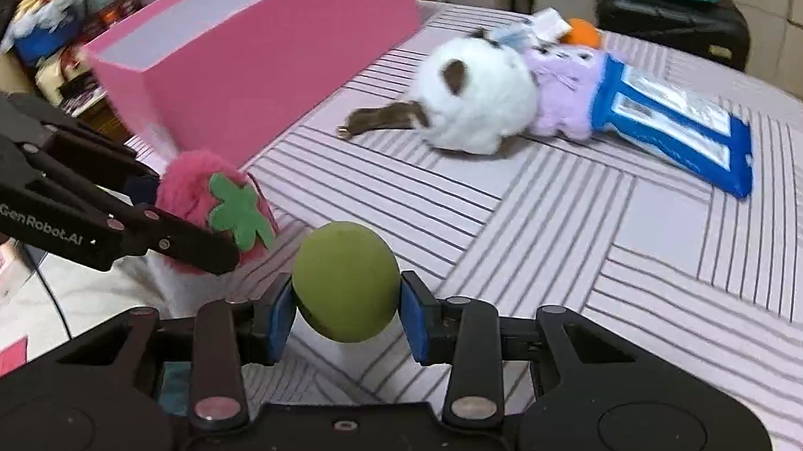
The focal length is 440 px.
Operator: If I tell someone standing where the camera is to look right of the soft olive-green ball at 345,272 to find the blue wipes pack, is that correct advice?
Robot: Yes
Operator: Suppose a sound pulse were emitted from the camera. Which would it hit later, the soft olive-green ball at 345,272 or the blue wipes pack?
Robot: The blue wipes pack
Operator: The arm must reach the soft olive-green ball at 345,272, starting from the lilac plush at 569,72; which direction across the image is that, left or right?
Robot: Left
Operator: Measuring in pixels up from the bottom edge of the photo, is the blue wipes pack at a lesser height than the soft olive-green ball at 345,272?
Robot: No
